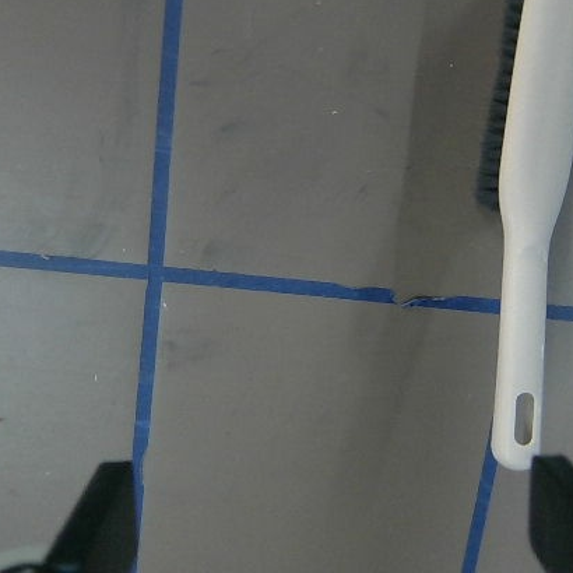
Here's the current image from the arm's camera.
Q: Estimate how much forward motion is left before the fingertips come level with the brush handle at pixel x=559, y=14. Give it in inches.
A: about 7.7 inches
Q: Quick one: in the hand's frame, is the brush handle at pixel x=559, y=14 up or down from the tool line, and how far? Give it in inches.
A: up 6.1 inches
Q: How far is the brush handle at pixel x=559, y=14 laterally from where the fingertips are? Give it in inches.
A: right 5.2 inches
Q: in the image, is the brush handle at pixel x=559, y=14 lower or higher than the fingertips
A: higher
